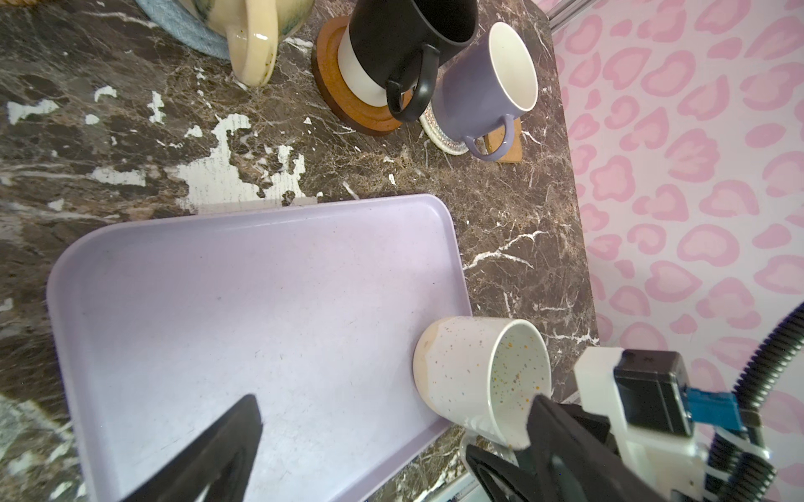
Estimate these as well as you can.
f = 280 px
side-to-side offset of the flat lavender rectangular tray at (x=239, y=304) from fingertips
Give it in inches. Round it. Return JSON. Count right as positive.
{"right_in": -4}
Tell me the along-axis distance from the gripper's tips to the flat lavender rectangular tray at (x=239, y=304). Give it in inches. Round it. Return JSON.
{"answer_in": 4}
